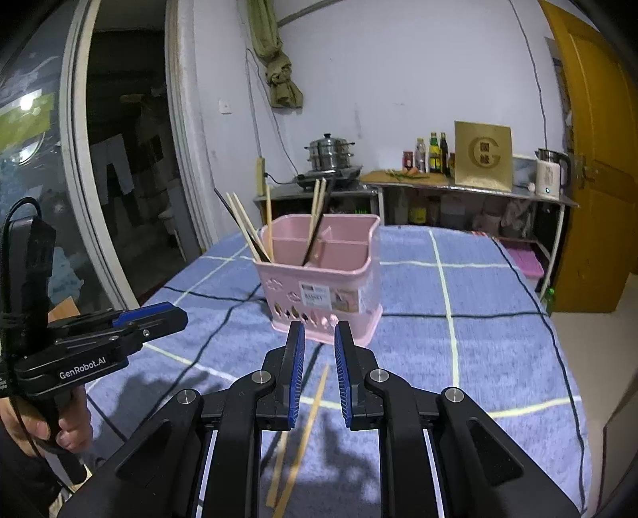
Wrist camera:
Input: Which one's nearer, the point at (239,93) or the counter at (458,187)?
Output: counter at (458,187)
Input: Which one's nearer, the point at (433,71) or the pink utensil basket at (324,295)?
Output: pink utensil basket at (324,295)
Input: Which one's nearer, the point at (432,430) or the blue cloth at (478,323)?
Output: point at (432,430)
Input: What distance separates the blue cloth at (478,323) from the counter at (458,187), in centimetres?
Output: 90
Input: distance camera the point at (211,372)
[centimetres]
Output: 28
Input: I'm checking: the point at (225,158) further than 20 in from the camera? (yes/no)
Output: yes
